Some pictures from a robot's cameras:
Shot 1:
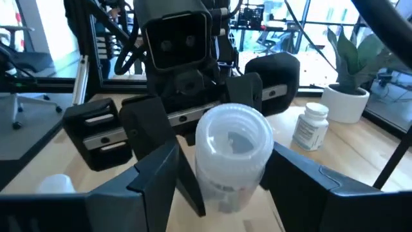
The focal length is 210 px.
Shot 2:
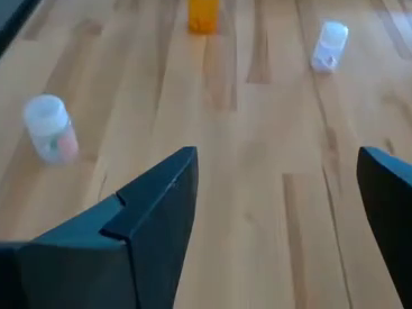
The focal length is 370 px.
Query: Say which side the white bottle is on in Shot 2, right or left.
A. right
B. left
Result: B
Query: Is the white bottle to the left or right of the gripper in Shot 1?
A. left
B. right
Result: B
